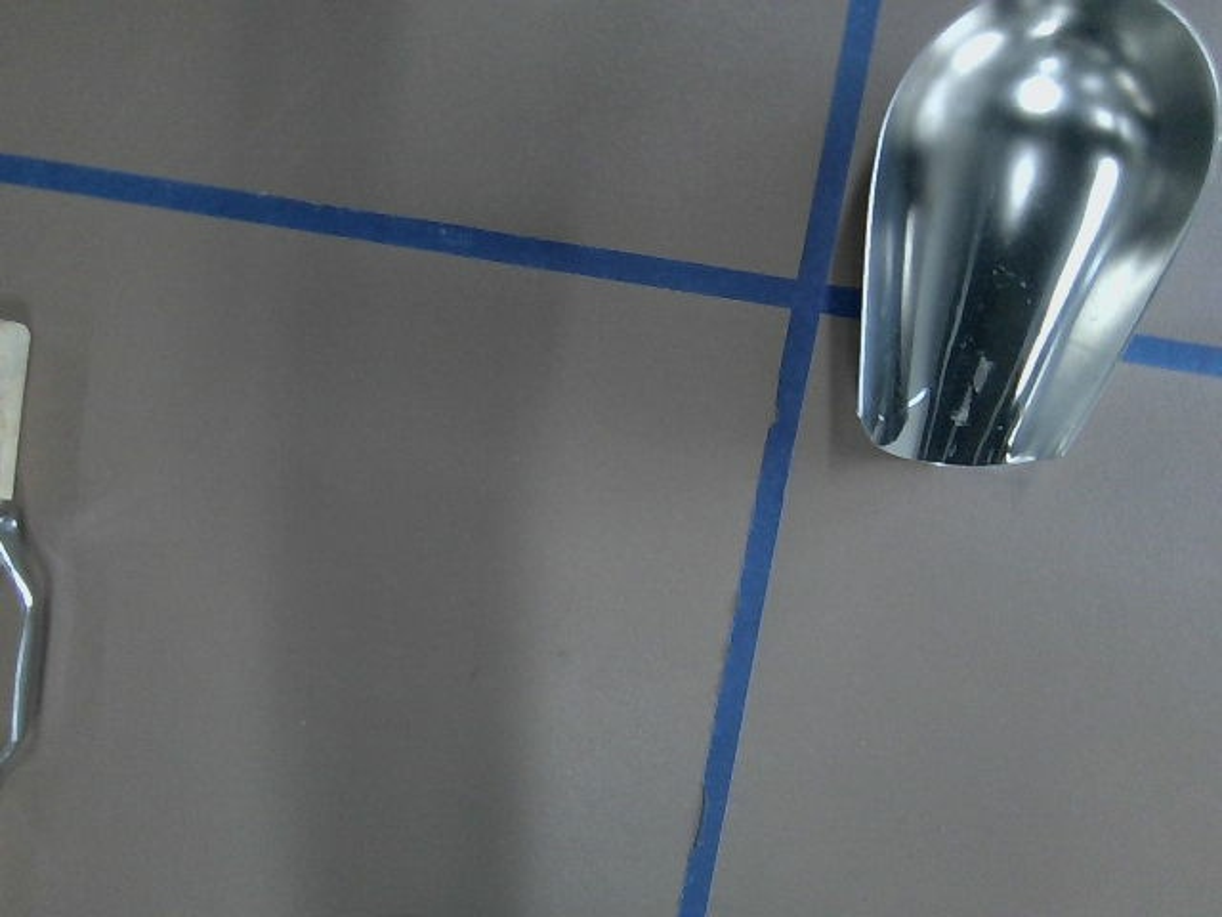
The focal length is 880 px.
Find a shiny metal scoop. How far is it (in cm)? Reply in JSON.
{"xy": [1051, 132], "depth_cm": 26.6}
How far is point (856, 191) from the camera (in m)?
0.296
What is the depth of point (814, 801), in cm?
32.1
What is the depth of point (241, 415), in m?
0.308
